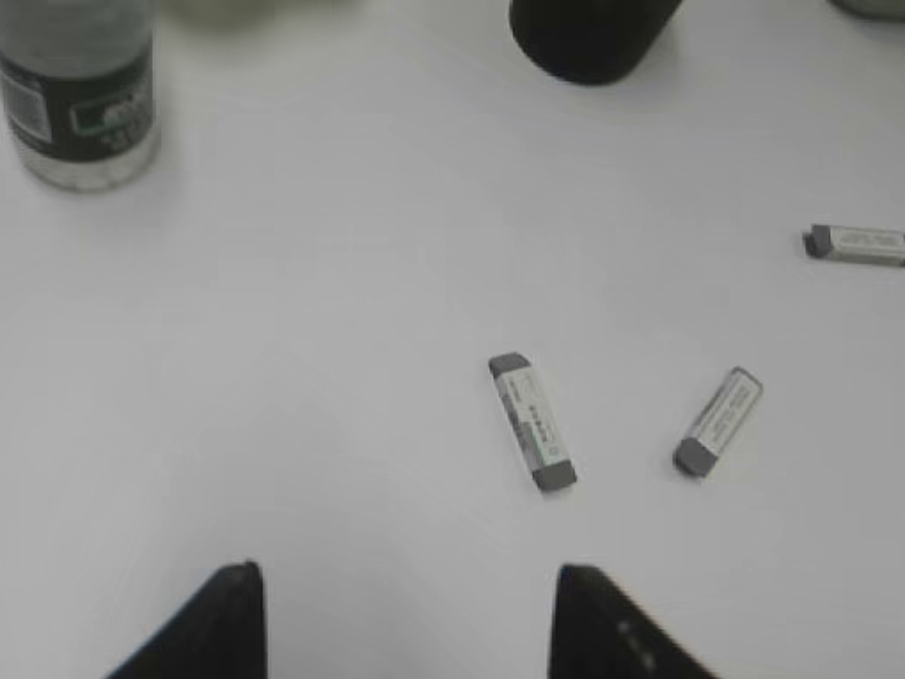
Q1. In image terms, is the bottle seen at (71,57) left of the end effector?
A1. Yes.

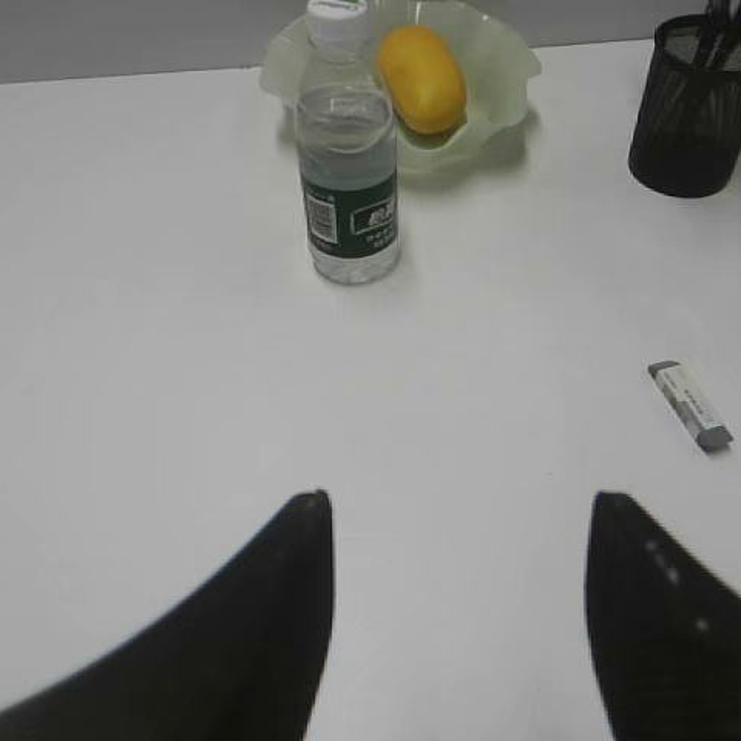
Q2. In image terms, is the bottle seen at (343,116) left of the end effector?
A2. Yes.

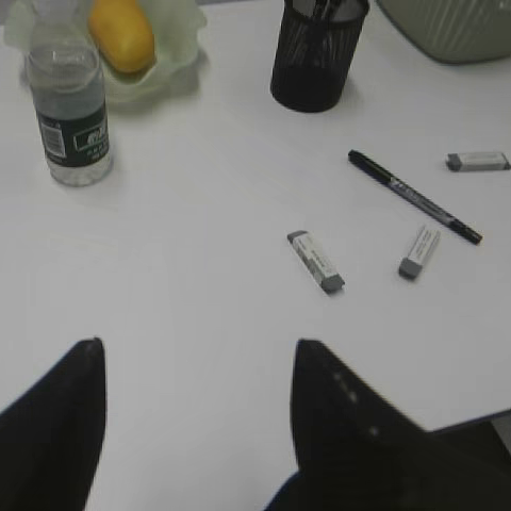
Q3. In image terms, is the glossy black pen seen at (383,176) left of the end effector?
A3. No.

